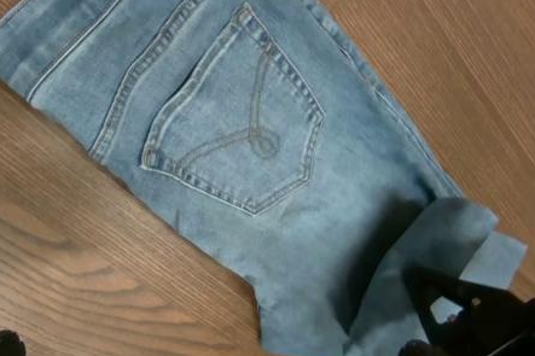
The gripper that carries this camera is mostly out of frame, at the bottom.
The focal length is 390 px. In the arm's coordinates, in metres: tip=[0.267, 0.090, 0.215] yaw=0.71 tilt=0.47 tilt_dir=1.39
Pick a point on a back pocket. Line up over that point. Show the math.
Back pocket: at (237, 124)
Spot straight below the gripper: (104, 212)
Error right in the image ≈ 0.109 m
Error up in the image ≈ 0.069 m
Image right, in the arm's axes = (cos(yaw), sin(yaw)) = (cos(0.71), sin(0.71)) = (0.758, 0.652)
Image up, in the arm's axes = (-sin(yaw), cos(yaw)) = (-0.652, 0.758)
Move = error right × image right + error up × image up = 0.109 × (0.758, 0.652) + 0.069 × (-0.652, 0.758) = (0.038, 0.123) m
New position = tip + move = (0.267, 0.090) + (0.038, 0.123) = (0.305, 0.213) m
Distance to move = √(0.038² + 0.123²) = 0.129 m
Lined up already (within 0.02 m)? 0.129 ≥ 0.02, so no
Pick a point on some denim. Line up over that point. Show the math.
Denim: at (217, 93)
Spot straight below the gripper: (104, 212)
Error right in the image ≈ 0.091 m
Error up in the image ≈ 0.093 m
Image right, in the arm's axes = (cos(yaw), sin(yaw)) = (cos(0.71), sin(0.71)) = (0.758, 0.652)
Image up, in the arm's axes = (-sin(yaw), cos(yaw)) = (-0.652, 0.758)
Move = error right × image right + error up × image up = 0.091 × (0.758, 0.652) + 0.093 × (-0.652, 0.758) = (0.008, 0.130) m
New position = tip + move = (0.267, 0.090) + (0.008, 0.130) = (0.275, 0.220) m
Distance to move = √(0.008² + 0.130²) = 0.130 m
Lined up already (within 0.02 m)? 0.130 ≥ 0.02, so no
